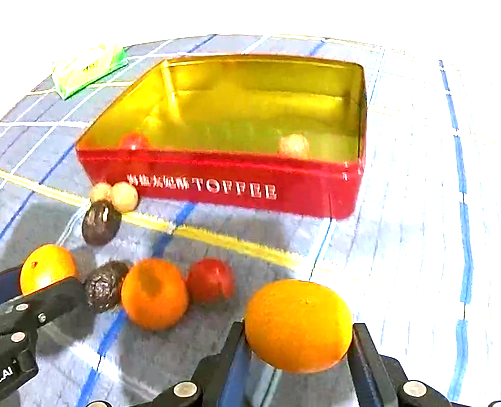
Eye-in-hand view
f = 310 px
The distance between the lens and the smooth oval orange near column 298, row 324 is 10 cm.
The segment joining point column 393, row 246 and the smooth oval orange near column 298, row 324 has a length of 13 cm.
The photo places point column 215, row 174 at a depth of 21 cm.
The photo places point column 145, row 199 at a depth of 25 cm.
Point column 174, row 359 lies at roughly 16 cm from the camera.
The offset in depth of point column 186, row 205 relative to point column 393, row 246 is 5 cm.
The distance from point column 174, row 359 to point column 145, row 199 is 14 cm.
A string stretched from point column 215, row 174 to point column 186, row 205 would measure 4 cm.
